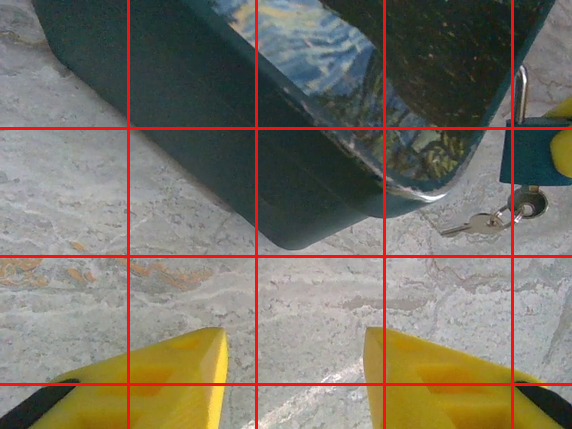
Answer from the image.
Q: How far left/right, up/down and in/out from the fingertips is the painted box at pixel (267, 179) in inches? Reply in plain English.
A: Looks like 0.3 inches left, 1.5 inches up and 0.8 inches forward.
